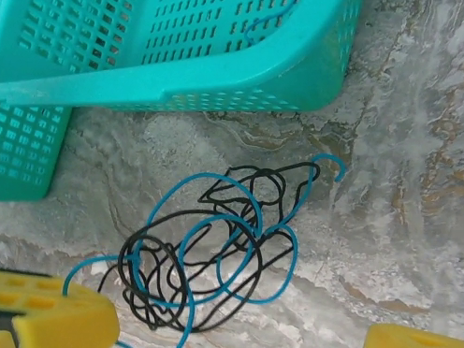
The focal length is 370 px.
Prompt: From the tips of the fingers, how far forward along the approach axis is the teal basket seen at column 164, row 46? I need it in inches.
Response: 10.4 in

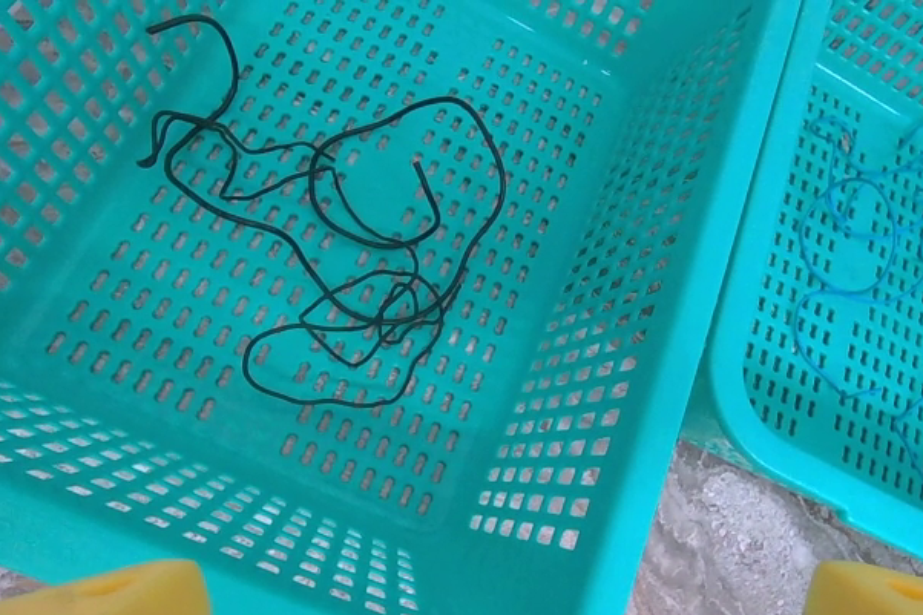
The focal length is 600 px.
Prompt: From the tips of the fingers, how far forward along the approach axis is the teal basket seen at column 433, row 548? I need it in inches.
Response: 4.8 in

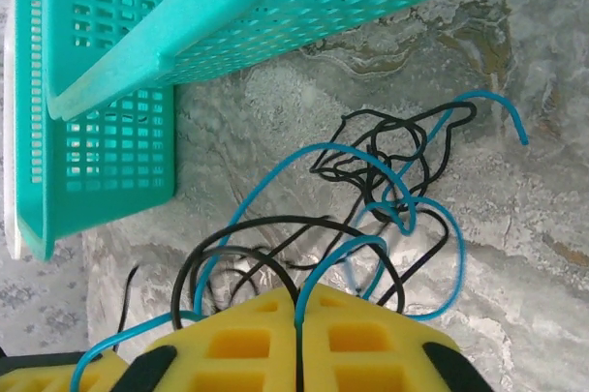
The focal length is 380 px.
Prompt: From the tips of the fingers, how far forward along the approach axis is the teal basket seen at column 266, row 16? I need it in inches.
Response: 2.3 in

